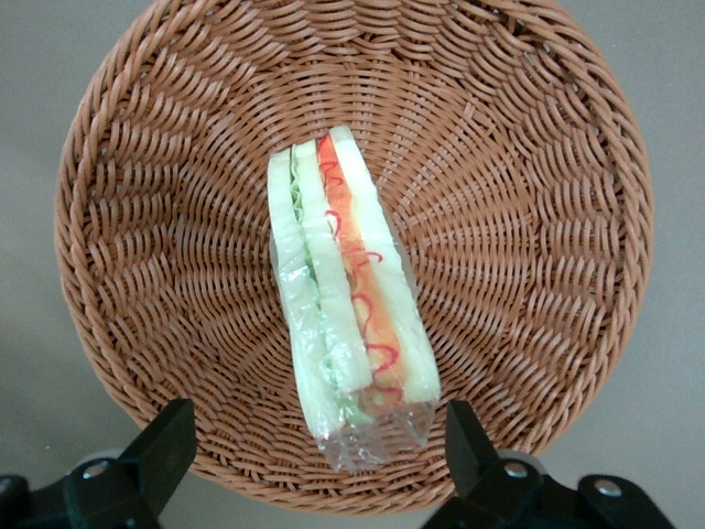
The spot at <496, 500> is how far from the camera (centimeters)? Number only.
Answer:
9.2
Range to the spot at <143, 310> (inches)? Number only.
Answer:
9.5
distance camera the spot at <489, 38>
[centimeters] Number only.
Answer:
20.3
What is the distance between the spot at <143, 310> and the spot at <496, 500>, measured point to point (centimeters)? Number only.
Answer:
21.4
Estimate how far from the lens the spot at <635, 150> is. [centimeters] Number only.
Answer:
19.7
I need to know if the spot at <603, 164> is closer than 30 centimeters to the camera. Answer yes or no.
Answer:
Yes.
